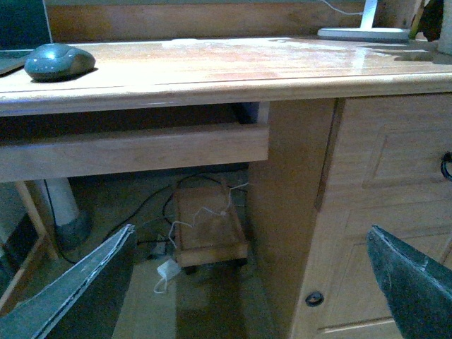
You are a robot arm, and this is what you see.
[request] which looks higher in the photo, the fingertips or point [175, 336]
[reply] The fingertips
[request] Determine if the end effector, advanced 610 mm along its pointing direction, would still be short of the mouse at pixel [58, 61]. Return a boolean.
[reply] False
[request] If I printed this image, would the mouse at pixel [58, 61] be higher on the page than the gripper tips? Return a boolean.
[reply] True
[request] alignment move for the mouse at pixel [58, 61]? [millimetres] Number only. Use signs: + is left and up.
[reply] 203, 20
